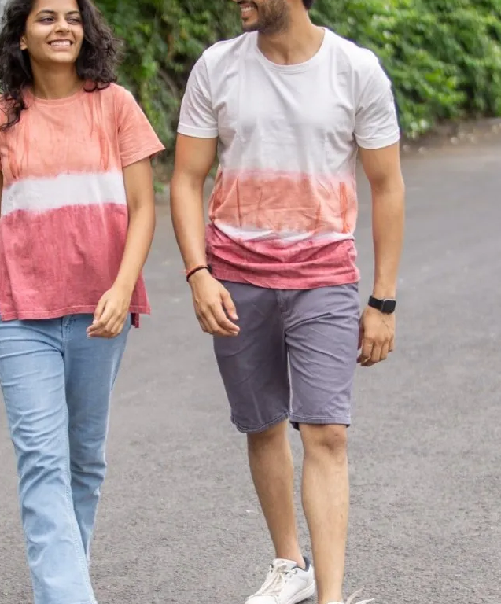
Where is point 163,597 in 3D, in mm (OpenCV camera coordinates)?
(-258, 872, 4469)

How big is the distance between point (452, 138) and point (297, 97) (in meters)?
13.0

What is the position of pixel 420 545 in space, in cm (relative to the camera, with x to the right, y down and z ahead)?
(55, 78, 487)

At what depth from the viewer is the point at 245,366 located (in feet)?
13.8

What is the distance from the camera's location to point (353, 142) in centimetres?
415

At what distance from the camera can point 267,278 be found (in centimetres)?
409

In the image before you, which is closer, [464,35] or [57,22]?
[57,22]

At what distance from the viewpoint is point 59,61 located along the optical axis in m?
3.92

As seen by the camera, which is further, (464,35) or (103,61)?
(464,35)

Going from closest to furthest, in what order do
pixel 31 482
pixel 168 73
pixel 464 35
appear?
pixel 31 482, pixel 168 73, pixel 464 35

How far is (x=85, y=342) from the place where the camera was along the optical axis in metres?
3.99

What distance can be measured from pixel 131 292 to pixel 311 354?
0.53 metres

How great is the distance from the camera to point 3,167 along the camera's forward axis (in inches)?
156

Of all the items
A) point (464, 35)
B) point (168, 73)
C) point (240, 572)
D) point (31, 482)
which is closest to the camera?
point (31, 482)

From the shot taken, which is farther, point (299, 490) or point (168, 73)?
point (168, 73)

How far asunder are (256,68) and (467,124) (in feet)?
44.6

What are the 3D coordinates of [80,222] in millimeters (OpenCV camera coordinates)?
(-445, -209, 3943)

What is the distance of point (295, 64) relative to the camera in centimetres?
404

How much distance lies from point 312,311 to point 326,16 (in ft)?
33.8

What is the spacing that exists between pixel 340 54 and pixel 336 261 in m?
0.56

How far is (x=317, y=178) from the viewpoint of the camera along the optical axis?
13.3 feet

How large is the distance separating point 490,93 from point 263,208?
45.5 ft

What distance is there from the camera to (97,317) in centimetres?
384
